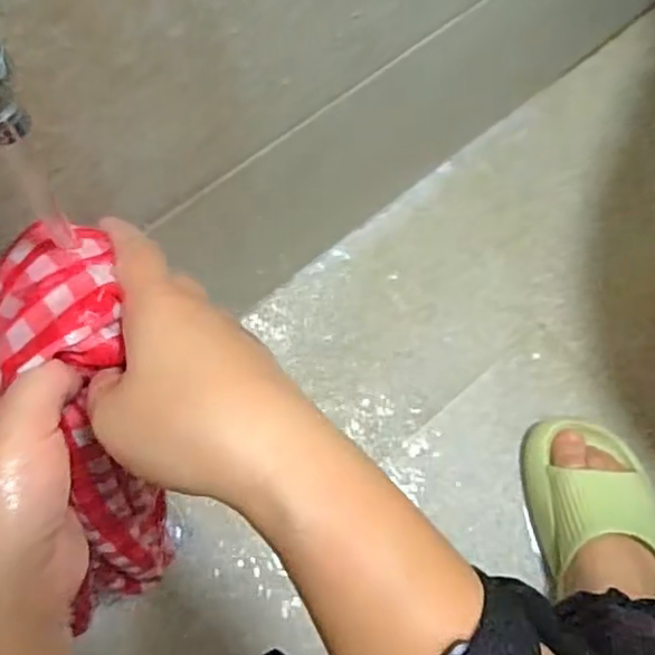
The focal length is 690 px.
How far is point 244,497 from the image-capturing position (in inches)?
8.88

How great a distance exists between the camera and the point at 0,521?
0.758 feet

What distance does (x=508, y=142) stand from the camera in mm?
843

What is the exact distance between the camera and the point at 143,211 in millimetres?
448

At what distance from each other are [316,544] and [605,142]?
773 millimetres

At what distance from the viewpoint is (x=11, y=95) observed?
0.646 ft

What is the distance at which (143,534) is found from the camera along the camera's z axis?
1.275 ft

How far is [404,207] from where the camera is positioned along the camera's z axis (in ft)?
2.627

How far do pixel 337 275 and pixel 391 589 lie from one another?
0.580 meters

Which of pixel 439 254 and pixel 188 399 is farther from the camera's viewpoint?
pixel 439 254

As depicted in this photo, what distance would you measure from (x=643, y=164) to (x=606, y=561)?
0.469m

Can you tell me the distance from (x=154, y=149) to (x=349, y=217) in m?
0.416

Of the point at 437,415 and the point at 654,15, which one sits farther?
the point at 654,15

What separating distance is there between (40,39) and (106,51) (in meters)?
0.038

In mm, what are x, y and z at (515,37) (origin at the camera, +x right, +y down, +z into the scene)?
(221, -344, 821)

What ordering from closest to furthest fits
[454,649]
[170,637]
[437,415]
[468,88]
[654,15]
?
[454,649]
[170,637]
[437,415]
[468,88]
[654,15]

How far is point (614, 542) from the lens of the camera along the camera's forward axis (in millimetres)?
627

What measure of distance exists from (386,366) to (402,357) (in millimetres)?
20

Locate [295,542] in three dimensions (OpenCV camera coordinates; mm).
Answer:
(-11, 66, 221)

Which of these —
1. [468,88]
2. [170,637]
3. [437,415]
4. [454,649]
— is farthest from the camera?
[468,88]

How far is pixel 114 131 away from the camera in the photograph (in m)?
0.342

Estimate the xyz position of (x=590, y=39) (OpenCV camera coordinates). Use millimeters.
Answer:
(325, -360, 875)

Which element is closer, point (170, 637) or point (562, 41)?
point (170, 637)
